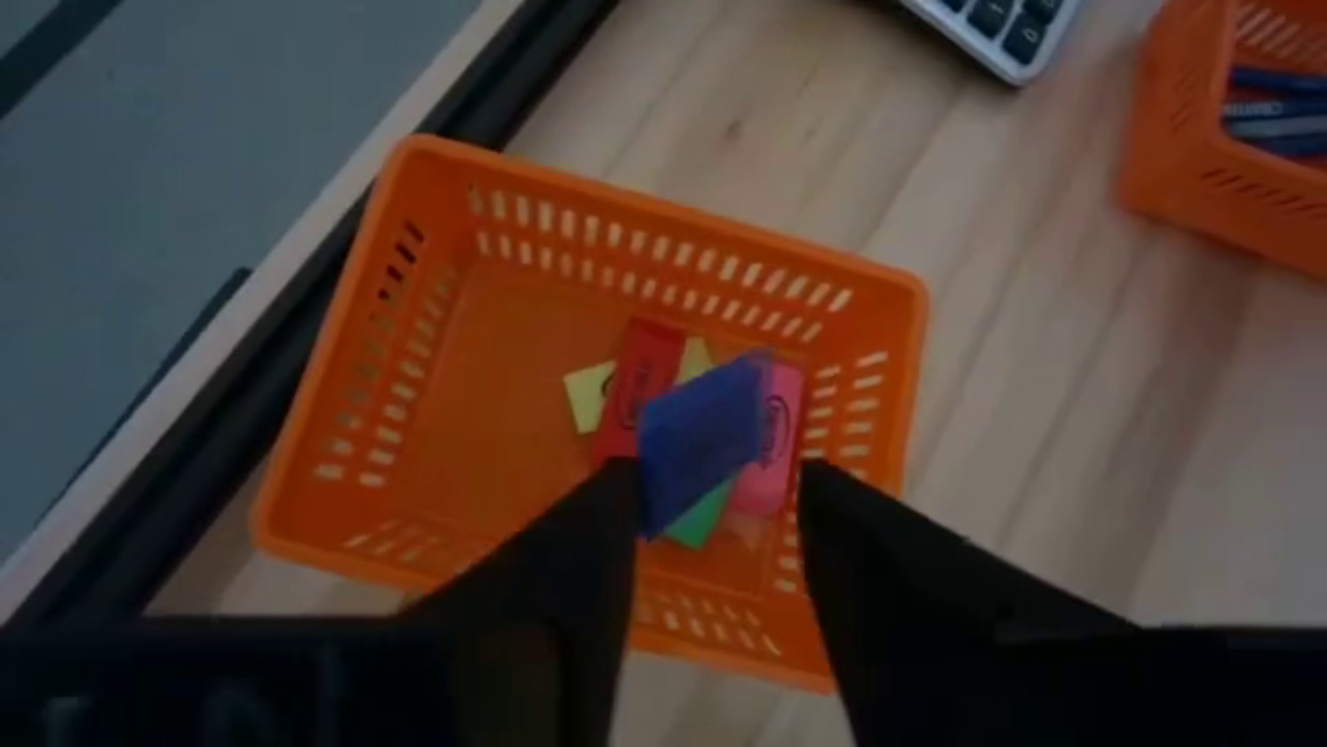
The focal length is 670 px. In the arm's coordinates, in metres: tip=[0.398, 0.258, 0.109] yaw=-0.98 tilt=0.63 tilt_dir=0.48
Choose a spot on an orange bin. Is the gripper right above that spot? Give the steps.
Orange bin: at (415, 355)
Spot straight below the gripper: (677, 532)
Offset right in the picture: about -0.082 m
Offset up in the picture: about 0.052 m
Picture right, in the arm's axes = (cos(yaw), sin(yaw)) = (cos(-0.98), sin(-0.98)) = (0.557, -0.830)
Picture up, in the arm's axes = (-sin(yaw), cos(yaw)) = (0.830, 0.557)
Move = offset right * picture right + offset up * picture up = -0.082 * (0.557, -0.830) + 0.052 * (0.830, 0.557) = (-0.003, 0.097) m
New position = tip + move = (0.398, 0.258) + (-0.003, 0.097) = (0.395, 0.355) m
Length of the move = sqrt((-0.003)^2 + 0.097^2) = 0.097 m
Lined up (within 0.02 m)? 0.097 >= 0.02, so no
